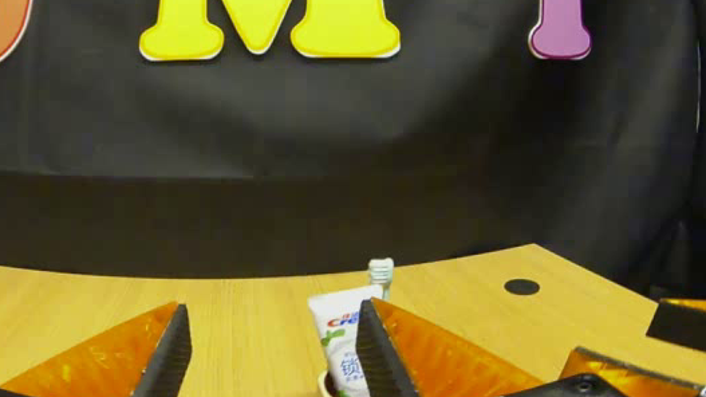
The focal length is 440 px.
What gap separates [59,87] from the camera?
0.426 meters

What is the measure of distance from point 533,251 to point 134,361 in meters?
0.679

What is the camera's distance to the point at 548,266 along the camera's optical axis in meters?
0.617

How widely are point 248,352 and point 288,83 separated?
357 mm

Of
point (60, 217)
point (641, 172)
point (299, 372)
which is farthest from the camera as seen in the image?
point (641, 172)

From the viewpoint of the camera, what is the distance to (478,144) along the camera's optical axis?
0.600m

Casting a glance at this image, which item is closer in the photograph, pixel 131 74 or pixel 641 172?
pixel 131 74

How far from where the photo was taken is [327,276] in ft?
1.942

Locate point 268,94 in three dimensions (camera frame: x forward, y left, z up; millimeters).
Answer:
(502, 102, 144)

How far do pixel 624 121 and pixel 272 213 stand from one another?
57.2 cm

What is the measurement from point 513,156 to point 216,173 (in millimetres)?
429

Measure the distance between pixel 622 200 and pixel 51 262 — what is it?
0.895 meters

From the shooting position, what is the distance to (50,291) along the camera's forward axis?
1.483 feet

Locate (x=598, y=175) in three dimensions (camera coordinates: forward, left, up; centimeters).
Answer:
(62.6, -40.6, 2.6)

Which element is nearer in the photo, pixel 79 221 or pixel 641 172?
pixel 79 221

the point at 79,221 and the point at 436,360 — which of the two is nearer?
the point at 436,360

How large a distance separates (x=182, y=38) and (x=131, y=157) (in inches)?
7.15

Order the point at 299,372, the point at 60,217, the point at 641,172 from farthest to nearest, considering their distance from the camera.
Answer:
1. the point at 641,172
2. the point at 60,217
3. the point at 299,372

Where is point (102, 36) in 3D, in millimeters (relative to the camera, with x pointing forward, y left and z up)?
(431, 309, 222)

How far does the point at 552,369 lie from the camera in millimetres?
376

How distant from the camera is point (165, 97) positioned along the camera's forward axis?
47.1cm

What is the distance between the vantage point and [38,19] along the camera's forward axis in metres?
0.394

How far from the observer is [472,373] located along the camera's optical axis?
0.103 m
